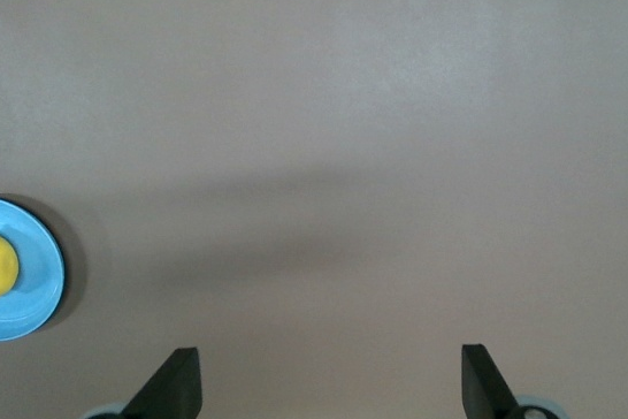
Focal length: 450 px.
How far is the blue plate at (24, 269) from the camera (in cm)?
61.2
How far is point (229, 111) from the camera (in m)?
0.567
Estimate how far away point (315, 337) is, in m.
0.621
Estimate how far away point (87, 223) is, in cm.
59.1
